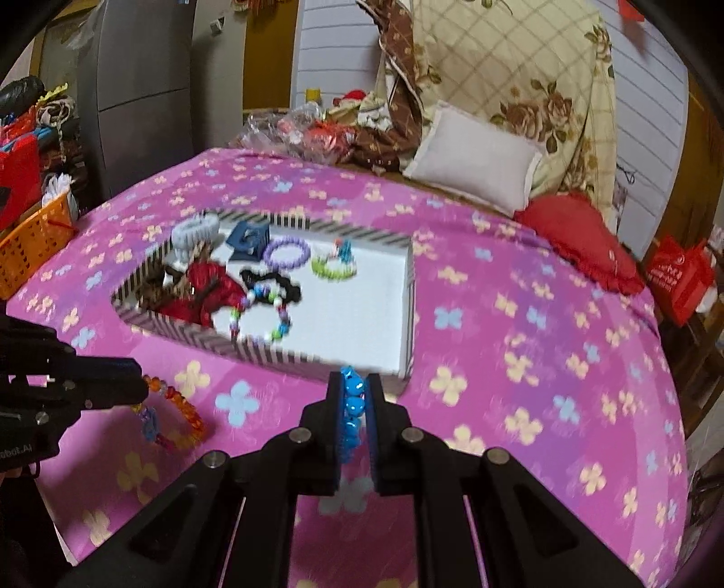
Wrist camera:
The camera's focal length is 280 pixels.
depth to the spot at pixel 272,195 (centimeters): 53
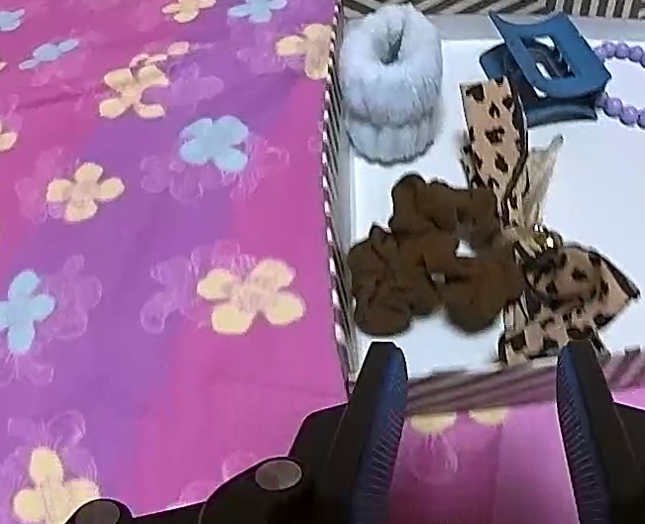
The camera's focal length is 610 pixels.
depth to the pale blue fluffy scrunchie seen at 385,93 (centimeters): 24
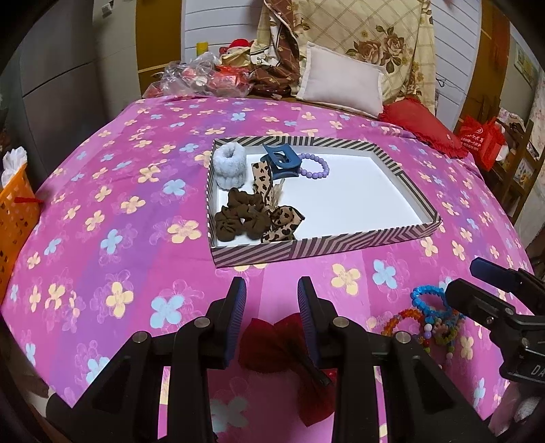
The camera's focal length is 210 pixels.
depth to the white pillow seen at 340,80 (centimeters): 73
